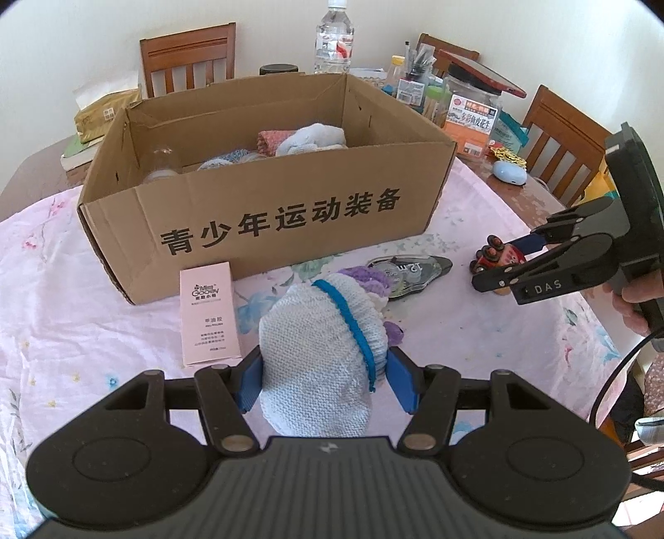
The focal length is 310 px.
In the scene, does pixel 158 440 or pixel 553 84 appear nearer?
pixel 158 440

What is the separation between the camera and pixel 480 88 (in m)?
0.341

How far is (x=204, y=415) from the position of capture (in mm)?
69

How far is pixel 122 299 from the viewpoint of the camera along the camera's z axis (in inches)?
8.73

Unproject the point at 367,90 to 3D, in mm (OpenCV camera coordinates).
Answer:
(46, -221, 312)

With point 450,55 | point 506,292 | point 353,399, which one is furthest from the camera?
point 450,55

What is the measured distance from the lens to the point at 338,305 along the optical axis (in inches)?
5.74

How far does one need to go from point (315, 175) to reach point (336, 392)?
13.9cm

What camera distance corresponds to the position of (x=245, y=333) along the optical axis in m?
0.218

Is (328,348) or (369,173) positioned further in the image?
(369,173)

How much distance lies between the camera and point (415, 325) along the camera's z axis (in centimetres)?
23.5

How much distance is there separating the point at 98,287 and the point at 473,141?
52.2cm

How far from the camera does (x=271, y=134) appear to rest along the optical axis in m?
0.343

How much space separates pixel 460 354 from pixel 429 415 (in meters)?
0.171

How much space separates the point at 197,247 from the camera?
206 mm

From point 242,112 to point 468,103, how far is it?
0.317 m

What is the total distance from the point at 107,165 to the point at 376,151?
221 mm

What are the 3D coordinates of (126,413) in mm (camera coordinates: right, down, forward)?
(-51, 34, 60)

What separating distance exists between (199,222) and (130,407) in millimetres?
144

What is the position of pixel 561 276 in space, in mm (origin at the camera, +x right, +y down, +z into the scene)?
(151, -1, 158)

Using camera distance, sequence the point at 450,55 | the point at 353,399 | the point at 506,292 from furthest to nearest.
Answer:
the point at 450,55, the point at 506,292, the point at 353,399

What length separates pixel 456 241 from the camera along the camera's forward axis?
0.302 metres

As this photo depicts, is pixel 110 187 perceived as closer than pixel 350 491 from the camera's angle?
No
